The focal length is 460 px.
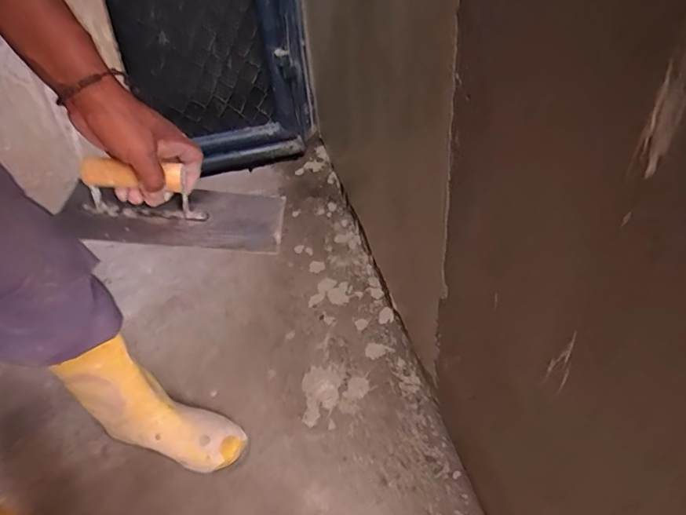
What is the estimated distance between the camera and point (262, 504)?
30.65 inches

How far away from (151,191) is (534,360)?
16.48 inches

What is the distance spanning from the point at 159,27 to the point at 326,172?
24.84 inches

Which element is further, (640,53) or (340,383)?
(340,383)

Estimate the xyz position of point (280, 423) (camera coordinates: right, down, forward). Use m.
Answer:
(-0.117, 0.312, 0.869)

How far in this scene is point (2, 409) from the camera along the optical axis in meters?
0.946

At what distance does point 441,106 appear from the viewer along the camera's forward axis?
54.7 cm

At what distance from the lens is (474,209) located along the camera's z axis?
547 millimetres

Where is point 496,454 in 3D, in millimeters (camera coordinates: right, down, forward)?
(199, 256, 601)

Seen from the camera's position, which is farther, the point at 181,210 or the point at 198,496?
the point at 198,496

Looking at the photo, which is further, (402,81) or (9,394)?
(9,394)

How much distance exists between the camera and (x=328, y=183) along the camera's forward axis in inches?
56.23

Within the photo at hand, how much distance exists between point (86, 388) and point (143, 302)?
0.463 metres

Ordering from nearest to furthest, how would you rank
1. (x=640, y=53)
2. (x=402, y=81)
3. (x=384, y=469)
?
(x=640, y=53) < (x=402, y=81) < (x=384, y=469)

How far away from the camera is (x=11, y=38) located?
393 mm

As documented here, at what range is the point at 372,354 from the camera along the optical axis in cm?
97.7

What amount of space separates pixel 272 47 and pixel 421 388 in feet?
3.546

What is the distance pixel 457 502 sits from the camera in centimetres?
74.3

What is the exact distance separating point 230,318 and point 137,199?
59.9 centimetres

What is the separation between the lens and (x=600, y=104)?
34.4 centimetres

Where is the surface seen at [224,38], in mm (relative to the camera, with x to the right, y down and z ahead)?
(-352, -654, 1380)

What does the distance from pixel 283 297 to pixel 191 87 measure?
2.557 ft

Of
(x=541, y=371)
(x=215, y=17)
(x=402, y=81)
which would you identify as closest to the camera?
(x=541, y=371)
